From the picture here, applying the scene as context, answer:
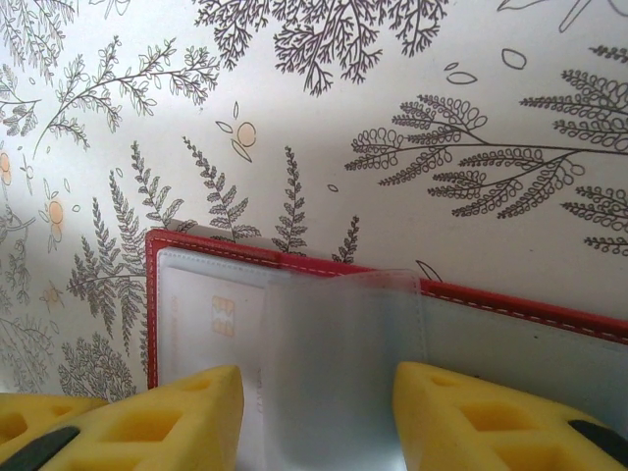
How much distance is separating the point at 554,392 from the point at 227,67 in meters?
0.119

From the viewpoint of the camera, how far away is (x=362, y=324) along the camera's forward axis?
0.305 ft

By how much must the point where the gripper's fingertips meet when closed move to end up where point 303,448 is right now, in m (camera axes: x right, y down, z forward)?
(-0.005, 0.022, 0.009)

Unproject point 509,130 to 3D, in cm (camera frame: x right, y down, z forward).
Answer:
(4.0, -2.1, 7.8)

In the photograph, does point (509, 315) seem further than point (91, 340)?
No

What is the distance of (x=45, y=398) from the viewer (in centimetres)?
13.4

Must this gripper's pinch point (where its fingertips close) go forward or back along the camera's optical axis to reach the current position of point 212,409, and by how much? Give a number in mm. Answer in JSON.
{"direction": "back", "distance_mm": 24}

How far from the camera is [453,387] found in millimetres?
76

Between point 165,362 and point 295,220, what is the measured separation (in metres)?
0.078

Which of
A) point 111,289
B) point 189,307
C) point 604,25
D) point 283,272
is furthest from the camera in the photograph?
point 111,289

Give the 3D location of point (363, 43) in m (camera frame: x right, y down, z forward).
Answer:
(0.011, -0.046, 0.092)

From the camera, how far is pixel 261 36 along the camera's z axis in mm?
108

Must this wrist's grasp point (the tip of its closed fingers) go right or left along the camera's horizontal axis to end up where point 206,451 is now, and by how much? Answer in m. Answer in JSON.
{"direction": "left", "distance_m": 0.020}

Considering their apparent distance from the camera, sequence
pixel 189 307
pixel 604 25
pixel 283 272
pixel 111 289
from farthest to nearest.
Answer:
pixel 111 289, pixel 189 307, pixel 283 272, pixel 604 25

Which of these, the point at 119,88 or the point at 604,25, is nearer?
the point at 604,25

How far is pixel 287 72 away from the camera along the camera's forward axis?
0.105 m

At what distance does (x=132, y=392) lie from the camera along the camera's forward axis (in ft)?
0.541

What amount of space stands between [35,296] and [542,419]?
237 millimetres

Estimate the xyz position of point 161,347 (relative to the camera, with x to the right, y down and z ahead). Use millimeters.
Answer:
(-57, 41, 140)

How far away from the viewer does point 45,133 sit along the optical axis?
0.179 metres

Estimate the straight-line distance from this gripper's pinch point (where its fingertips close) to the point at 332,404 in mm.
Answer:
9

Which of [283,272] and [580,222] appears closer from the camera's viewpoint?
[580,222]

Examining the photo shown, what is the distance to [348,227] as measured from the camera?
10.0 centimetres

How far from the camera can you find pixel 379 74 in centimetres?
9.1

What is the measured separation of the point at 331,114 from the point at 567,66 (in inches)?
2.04

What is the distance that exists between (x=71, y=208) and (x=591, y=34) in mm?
195

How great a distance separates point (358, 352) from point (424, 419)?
2.3cm
